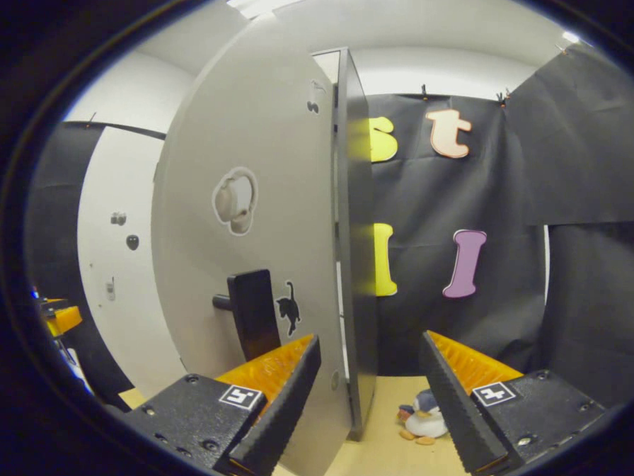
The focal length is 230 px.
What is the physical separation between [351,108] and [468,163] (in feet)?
2.167

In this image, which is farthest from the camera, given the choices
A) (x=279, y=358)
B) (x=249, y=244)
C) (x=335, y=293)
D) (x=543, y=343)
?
(x=543, y=343)

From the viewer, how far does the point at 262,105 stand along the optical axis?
17.9 cm

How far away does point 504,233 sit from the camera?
0.661 m

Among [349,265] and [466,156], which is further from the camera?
[466,156]

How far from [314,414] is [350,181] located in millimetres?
379

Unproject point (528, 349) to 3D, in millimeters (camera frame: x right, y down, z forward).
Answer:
(891, 562, 545)

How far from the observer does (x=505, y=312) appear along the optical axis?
633 mm

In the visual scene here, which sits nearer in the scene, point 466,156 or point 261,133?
point 261,133

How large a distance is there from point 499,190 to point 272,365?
3.217 ft

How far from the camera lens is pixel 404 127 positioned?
0.811 m

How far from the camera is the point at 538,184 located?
52.6cm

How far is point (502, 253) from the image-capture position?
0.662m

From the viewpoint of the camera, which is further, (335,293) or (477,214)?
(477,214)

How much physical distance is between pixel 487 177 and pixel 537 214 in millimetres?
269

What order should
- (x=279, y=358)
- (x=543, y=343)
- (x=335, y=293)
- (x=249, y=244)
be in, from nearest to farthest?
(x=279, y=358), (x=249, y=244), (x=335, y=293), (x=543, y=343)

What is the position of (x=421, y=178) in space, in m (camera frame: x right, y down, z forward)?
(0.394, -0.268, 0.786)

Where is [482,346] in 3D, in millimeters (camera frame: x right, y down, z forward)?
(670, 521, 662)

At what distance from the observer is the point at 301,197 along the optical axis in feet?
0.811

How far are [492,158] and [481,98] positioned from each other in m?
0.411

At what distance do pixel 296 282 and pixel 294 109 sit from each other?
0.723ft

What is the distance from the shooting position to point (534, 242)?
23.55 inches

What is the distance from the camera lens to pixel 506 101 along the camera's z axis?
59.4 cm
